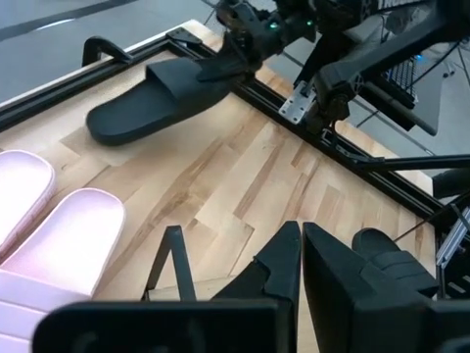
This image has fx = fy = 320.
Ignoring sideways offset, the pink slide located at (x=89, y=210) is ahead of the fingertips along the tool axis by 249 mm.
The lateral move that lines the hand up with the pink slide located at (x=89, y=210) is 233 mm left.
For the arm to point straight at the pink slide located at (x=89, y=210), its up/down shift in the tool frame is 110 mm down.
